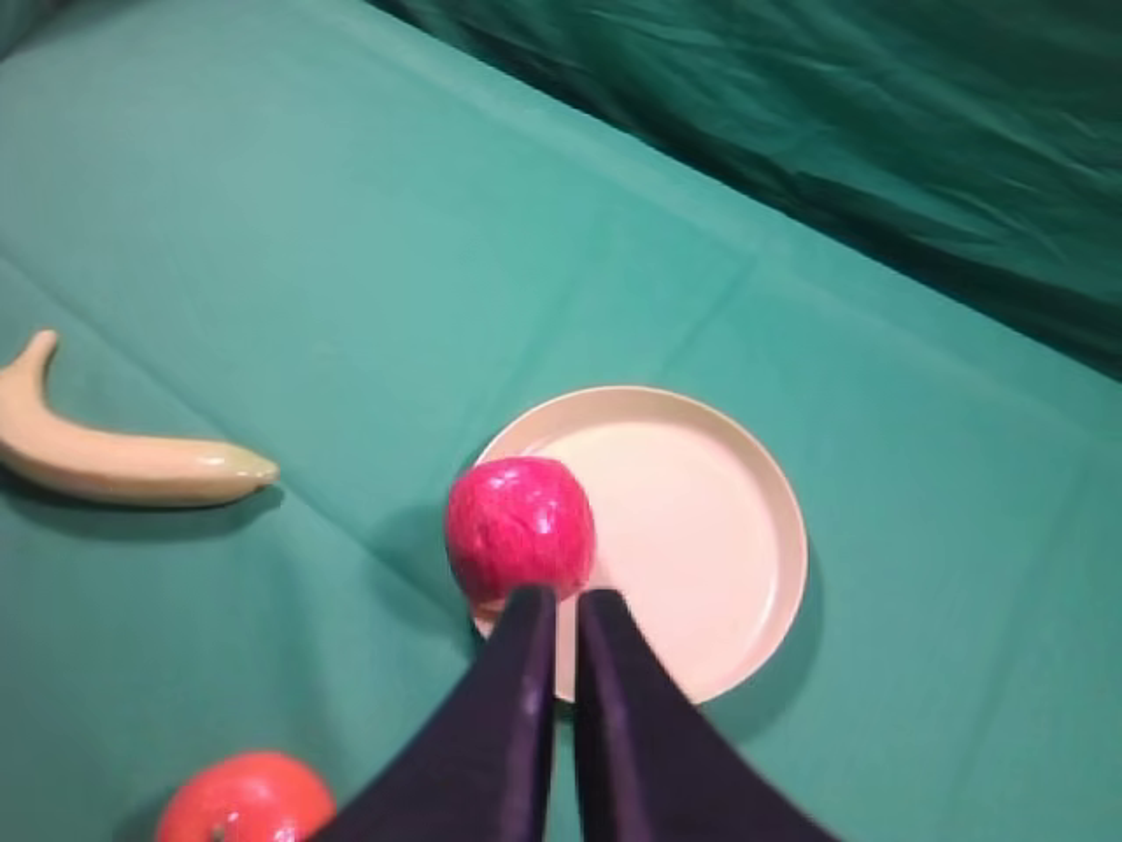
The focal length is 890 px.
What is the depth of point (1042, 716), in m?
0.435
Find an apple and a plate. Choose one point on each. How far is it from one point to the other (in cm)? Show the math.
Apple: pixel (519, 528), depth: about 40.1 cm
Plate: pixel (702, 528), depth: about 48.0 cm
Offset in the image plane: about 9.4 cm
Depth offset = 48.0 - 40.1 = 7.9 cm
Total distance = sqrt(offset in the image plane^2 + depth offset^2) = sqrt(9.4^2 + 7.9^2) = 12.3 cm
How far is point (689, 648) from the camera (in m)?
0.445
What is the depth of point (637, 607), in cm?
45.7
